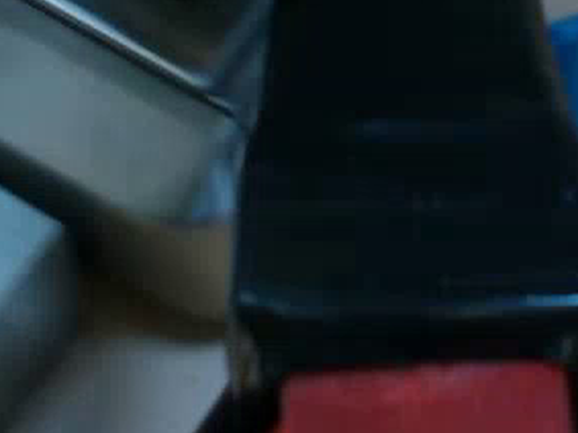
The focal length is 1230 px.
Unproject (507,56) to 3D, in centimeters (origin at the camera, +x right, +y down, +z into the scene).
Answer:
(1.8, -1.3, 9.9)

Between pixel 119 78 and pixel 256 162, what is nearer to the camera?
pixel 256 162

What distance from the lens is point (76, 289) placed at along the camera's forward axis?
23.1cm

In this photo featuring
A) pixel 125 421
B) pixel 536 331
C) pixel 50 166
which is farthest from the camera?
pixel 125 421

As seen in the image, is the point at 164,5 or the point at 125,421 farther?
the point at 125,421

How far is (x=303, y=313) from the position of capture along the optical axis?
85mm

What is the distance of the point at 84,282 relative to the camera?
0.253m

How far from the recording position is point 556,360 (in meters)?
0.089

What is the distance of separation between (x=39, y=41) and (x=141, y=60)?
0.057 feet

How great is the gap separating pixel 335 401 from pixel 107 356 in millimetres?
170

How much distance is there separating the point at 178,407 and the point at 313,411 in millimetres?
166

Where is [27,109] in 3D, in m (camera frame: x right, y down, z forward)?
(-0.043, -0.018, 0.209)

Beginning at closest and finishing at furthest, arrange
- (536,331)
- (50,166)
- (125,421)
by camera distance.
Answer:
(536,331) → (50,166) → (125,421)

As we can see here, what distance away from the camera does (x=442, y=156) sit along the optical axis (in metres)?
0.093

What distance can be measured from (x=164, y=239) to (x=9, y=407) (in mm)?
50

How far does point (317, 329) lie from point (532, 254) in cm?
1.7

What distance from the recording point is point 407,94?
0.097m

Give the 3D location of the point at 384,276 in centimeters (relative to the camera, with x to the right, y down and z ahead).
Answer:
(0.7, 0.4, 8.7)

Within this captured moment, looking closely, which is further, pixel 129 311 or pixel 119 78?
pixel 129 311

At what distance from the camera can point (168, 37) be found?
21.2cm

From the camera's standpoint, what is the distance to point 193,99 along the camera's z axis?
0.210 meters

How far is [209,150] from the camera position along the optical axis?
20.8cm

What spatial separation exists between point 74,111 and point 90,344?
5.9 centimetres
